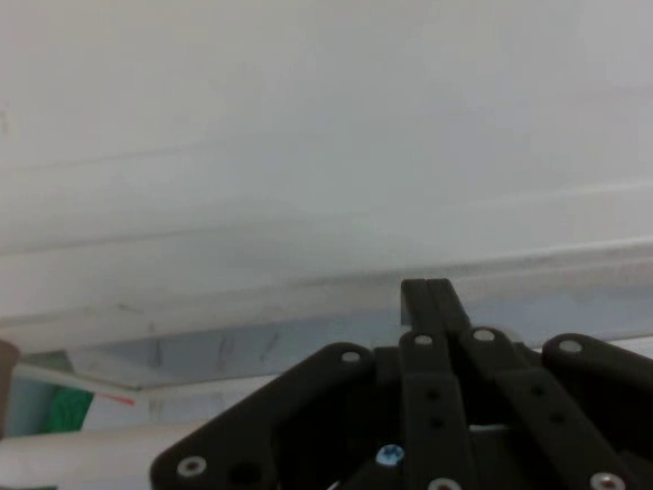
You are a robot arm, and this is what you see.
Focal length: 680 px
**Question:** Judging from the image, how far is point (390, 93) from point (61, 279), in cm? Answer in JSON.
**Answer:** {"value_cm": 13.3}

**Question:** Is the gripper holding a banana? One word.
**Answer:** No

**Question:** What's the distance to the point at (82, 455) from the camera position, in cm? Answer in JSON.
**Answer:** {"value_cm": 23.0}

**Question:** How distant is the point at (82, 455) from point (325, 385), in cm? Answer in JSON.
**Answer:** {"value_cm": 13.6}

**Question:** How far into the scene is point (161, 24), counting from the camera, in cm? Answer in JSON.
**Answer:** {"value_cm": 25.9}

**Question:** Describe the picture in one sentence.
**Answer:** A black gripper with its fingers together is in front of a large, scuffed white surface, with a few partly visible items, including something green, at the lower left.

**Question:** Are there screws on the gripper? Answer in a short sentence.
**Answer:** Yes, several screws are visible on it.

